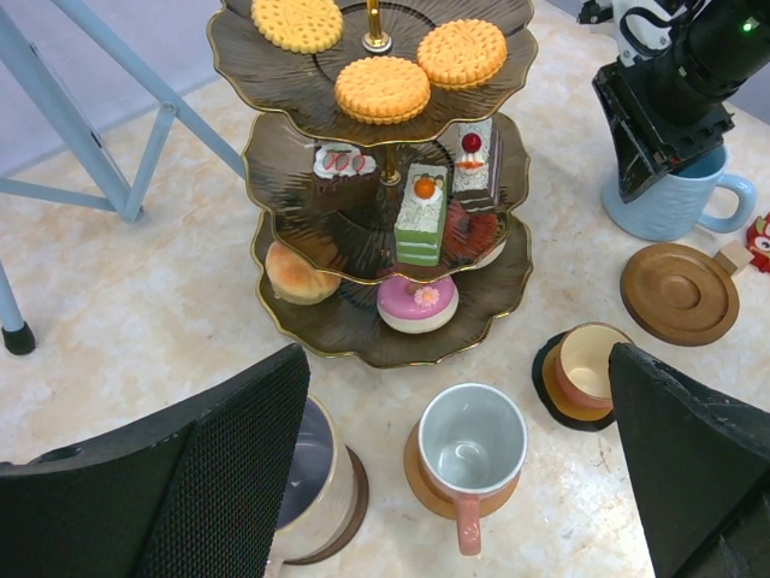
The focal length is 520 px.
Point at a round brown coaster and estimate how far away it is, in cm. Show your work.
Pixel: (677, 292)
Opposite edges: (626, 268), (734, 322)
Apparent span = sqrt((734 - 626)^2 + (322 - 268)^2) = 121 px
Real span: about 10.7 cm
Distance from the camera = focal length * real span / apparent span = 520 * 10.7 / 121 = 46.0 cm
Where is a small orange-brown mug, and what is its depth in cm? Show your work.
Pixel: (590, 340)
Opposite edges: (577, 406), (599, 323)
Apparent span = sqrt((599 - 577)^2 + (406 - 323)^2) = 86 px
Real span: about 6.8 cm
Distance from the camera = focal length * real span / apparent span = 520 * 6.8 / 86 = 41.1 cm
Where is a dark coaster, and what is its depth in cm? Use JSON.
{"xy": [586, 420], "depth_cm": 42.5}
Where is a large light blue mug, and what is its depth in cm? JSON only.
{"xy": [664, 213], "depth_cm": 49.8}
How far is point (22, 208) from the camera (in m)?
0.51
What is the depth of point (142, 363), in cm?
43.4
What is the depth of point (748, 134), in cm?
62.9
